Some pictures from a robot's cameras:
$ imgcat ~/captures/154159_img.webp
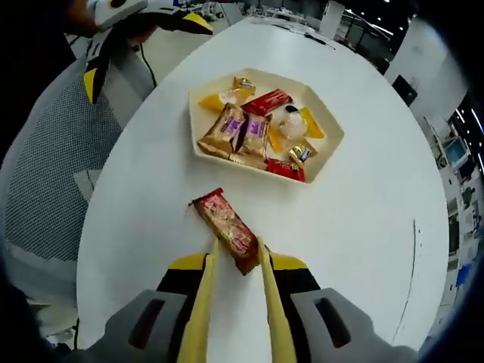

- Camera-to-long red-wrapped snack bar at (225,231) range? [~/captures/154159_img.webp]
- approx. 14.0 cm
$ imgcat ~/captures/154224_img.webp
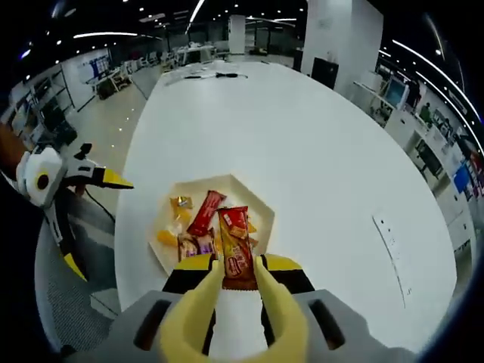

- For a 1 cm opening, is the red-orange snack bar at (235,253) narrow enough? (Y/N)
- N
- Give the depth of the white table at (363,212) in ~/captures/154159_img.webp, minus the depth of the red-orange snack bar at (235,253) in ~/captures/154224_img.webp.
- 4.3 cm
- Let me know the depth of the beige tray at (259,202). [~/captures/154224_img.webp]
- approx. 27.8 cm
